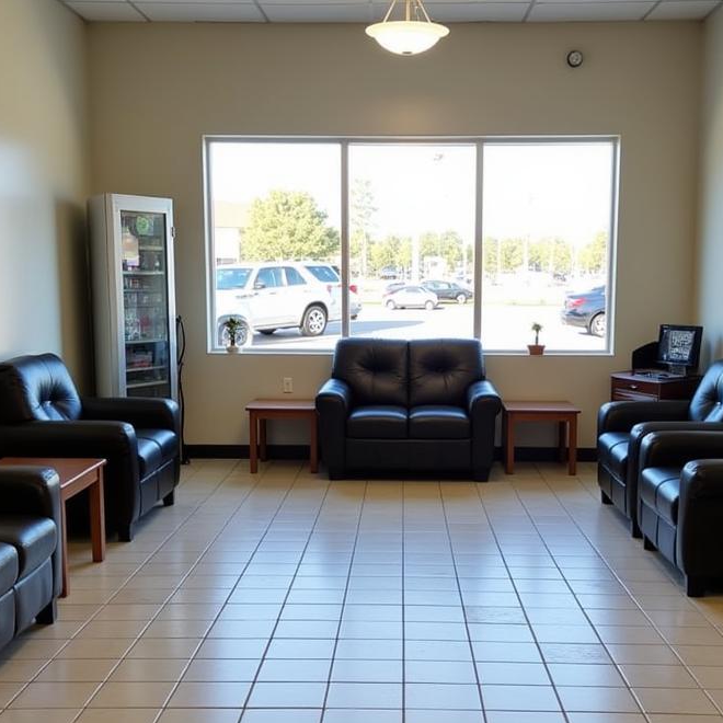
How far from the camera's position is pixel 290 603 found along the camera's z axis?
13.0 feet

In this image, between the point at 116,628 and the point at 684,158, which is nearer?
the point at 116,628

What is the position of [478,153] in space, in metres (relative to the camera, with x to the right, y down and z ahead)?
(0.86, -1.52, 7.09)

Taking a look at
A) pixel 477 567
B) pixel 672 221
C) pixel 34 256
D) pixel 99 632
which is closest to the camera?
pixel 99 632

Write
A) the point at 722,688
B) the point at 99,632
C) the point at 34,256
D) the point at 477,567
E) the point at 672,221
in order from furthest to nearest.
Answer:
1. the point at 672,221
2. the point at 34,256
3. the point at 477,567
4. the point at 99,632
5. the point at 722,688

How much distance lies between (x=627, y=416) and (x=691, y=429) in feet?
2.44

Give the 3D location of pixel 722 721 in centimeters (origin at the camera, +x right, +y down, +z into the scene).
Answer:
(111, 111, 285)

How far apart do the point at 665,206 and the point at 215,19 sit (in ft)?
11.2

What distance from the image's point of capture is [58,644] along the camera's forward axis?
11.6 feet

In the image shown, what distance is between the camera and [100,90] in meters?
7.00

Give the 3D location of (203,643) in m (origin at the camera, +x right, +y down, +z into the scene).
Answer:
(-0.59, 1.05, 3.53)

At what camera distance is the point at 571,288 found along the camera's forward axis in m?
7.16

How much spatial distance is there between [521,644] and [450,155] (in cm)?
448

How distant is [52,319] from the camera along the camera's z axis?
609 cm

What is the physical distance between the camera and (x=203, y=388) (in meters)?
7.22

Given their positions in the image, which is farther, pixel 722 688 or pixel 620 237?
pixel 620 237

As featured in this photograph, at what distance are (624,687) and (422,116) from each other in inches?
189

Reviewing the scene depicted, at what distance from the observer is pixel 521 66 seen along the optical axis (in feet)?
22.5

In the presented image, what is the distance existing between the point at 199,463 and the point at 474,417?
2123 millimetres

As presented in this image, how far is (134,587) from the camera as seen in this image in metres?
4.22

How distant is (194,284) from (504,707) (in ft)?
15.8

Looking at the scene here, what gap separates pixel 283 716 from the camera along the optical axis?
2.90m

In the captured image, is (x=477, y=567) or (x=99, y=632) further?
(x=477, y=567)
